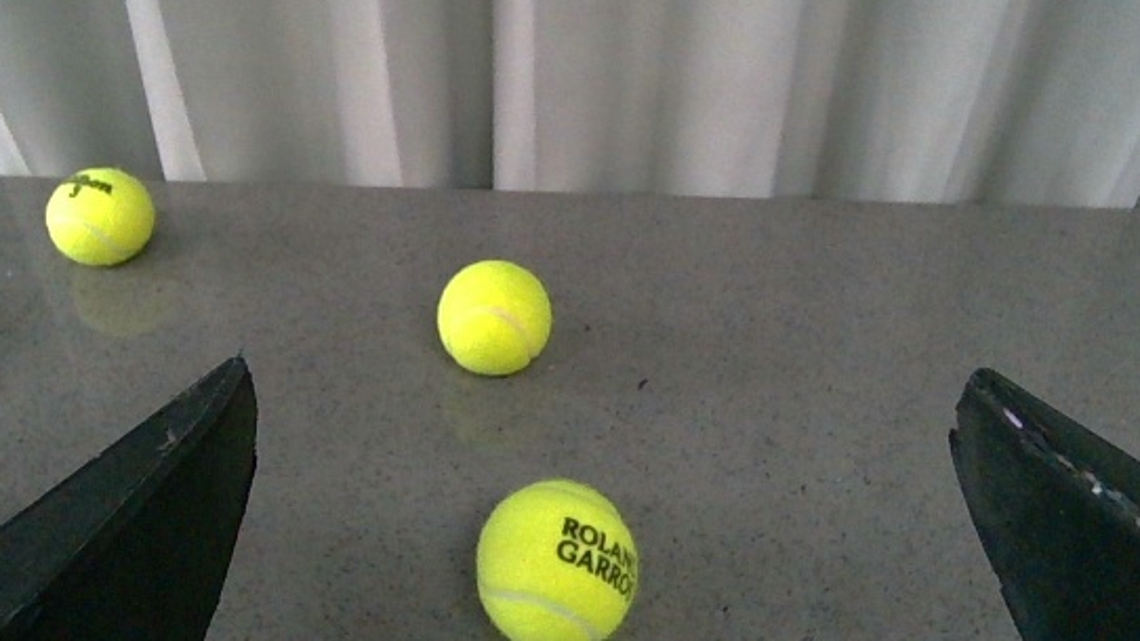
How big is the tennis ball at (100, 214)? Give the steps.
True span ≈ 6.7 cm
Opposite edges: (100, 169), (100, 265)
Apparent span = 265 - 169 = 96 px
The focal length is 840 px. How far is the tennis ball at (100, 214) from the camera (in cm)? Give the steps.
Depth = focal length · true span / apparent span = 840 · 6.7 / 96 = 58.6 cm
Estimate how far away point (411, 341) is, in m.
0.534
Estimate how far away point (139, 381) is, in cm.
49.9
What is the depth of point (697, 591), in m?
0.382
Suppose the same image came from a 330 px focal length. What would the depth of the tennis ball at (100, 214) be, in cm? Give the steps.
Depth = focal length · true span / apparent span = 330 · 6.7 / 96 = 23.0 cm
